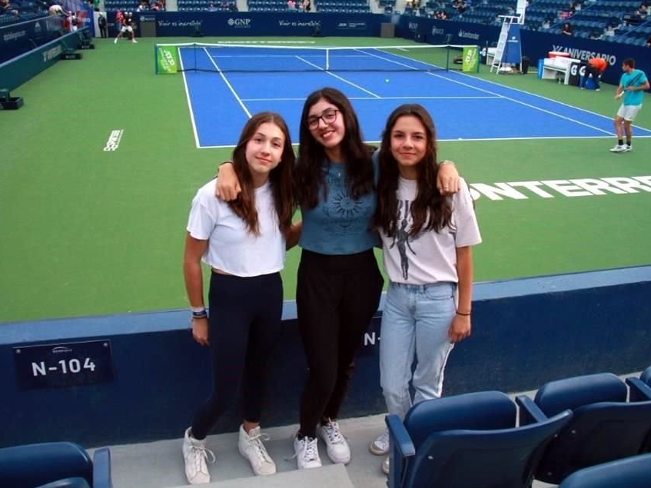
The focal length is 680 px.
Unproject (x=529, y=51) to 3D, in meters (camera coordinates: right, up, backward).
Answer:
(8.32, 7.85, -27.58)

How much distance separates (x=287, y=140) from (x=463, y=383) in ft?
7.22

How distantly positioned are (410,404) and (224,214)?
1.48 meters

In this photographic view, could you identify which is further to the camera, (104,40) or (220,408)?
(104,40)

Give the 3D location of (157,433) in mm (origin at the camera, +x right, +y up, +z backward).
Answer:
(-1023, -1154, -4128)

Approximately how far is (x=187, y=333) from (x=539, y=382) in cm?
250

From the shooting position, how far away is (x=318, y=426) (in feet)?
13.4

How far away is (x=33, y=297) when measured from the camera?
6.51 m

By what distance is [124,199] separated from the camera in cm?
942

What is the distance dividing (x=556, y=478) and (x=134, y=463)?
2.33 metres

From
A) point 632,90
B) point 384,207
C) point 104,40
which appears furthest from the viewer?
point 104,40

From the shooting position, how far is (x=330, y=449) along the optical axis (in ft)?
13.1

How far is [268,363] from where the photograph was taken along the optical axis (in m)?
4.07

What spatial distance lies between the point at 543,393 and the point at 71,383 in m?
2.55

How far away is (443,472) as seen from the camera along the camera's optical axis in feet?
9.23

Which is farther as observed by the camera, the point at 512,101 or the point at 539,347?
the point at 512,101

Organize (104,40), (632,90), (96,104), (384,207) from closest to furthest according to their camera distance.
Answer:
(384,207), (632,90), (96,104), (104,40)

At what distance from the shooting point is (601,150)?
12928mm

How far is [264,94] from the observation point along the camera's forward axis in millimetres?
18464

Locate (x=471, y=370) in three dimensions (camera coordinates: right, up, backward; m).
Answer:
(0.98, -0.85, -4.55)

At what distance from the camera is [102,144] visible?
41.9 feet

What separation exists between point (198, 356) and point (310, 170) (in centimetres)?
138

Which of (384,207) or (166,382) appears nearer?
(384,207)
